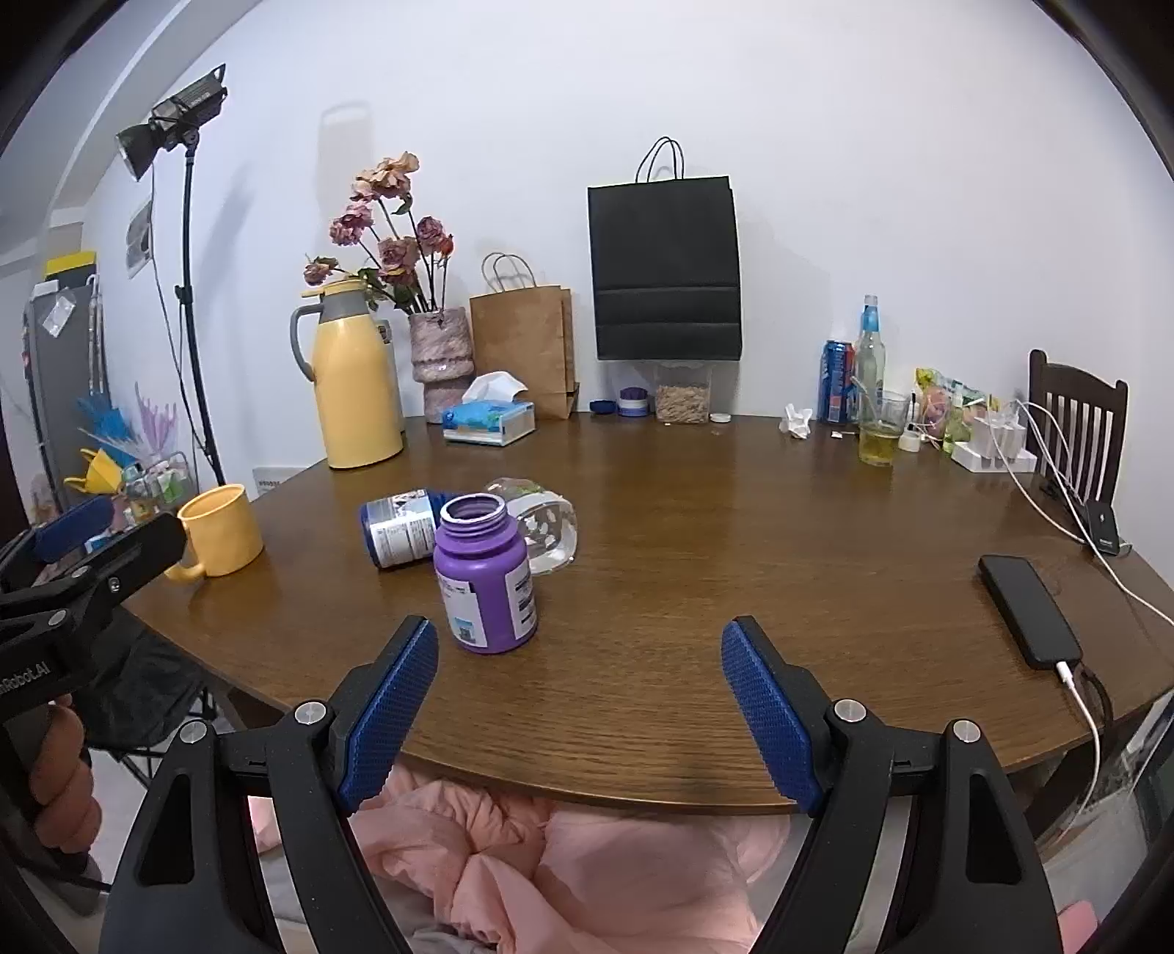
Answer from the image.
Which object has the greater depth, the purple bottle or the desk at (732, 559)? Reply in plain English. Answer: The desk is more distant.
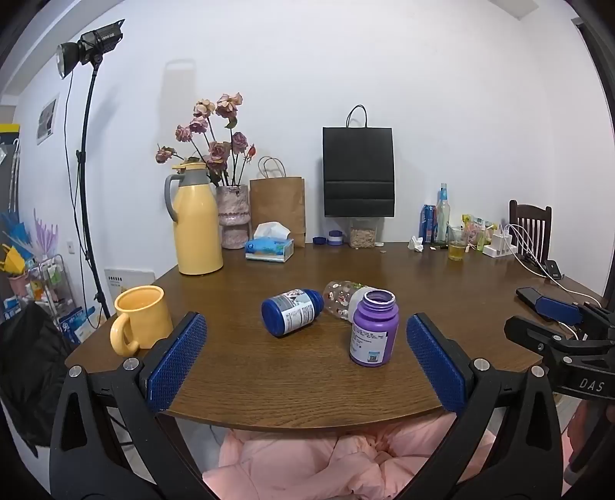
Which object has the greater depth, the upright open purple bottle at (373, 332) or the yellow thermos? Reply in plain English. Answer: The yellow thermos is more distant.
